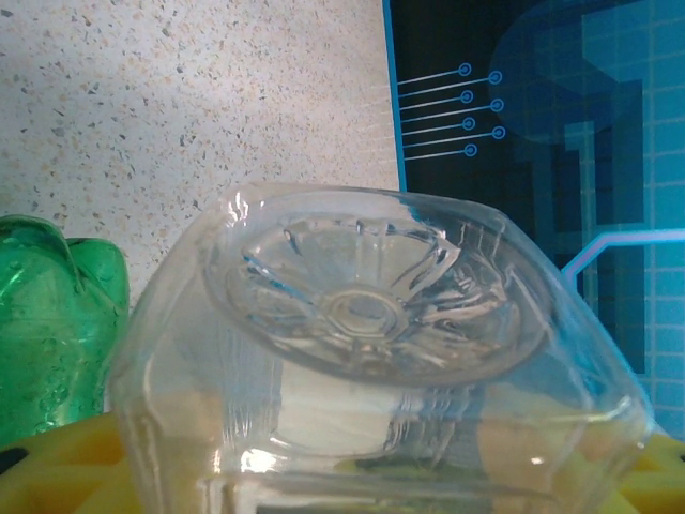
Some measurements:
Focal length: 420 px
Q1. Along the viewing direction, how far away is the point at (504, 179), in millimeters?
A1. Looking through the camera, the point at (504, 179) is about 578 millimeters away.

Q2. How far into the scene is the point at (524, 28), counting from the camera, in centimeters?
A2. The estimated depth of the point at (524, 28) from the camera is 53.8 centimeters.

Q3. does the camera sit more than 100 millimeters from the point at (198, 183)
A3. yes

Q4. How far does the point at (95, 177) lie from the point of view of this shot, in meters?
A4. The point at (95, 177) has a depth from the camera of 0.166 meters.

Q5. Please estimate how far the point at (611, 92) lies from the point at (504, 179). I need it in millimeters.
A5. The point at (611, 92) and the point at (504, 179) sit about 160 millimeters from each other.

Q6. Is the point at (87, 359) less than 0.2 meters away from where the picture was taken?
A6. yes

